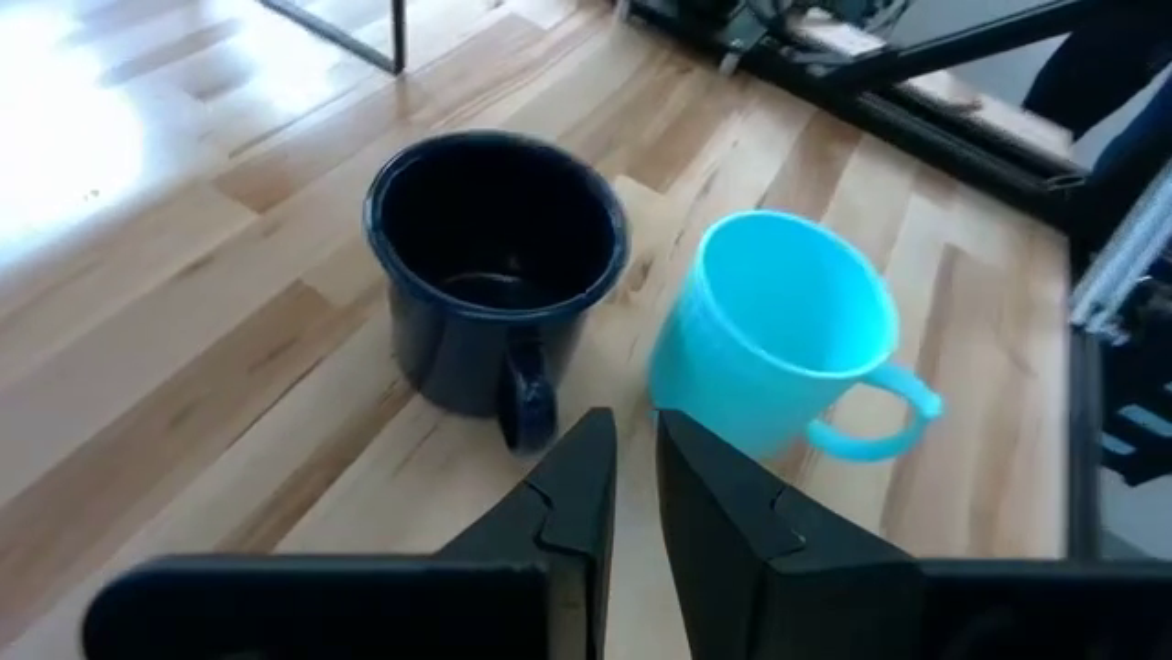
- To put a marker next to the teal mug near [779, 332] on the side farthest from the handle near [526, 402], should it go on the right or left of the teal mug near [779, 332] in the photo?
- right
- If a tape measure were stretched from the teal mug near [779, 332] to the black mug near [495, 220], which way would it unroll in the image, left or right?
- left
- Which of the handle or the black mug near [495, 220] survives longer if the picture is cropped downward from its top?
- the handle
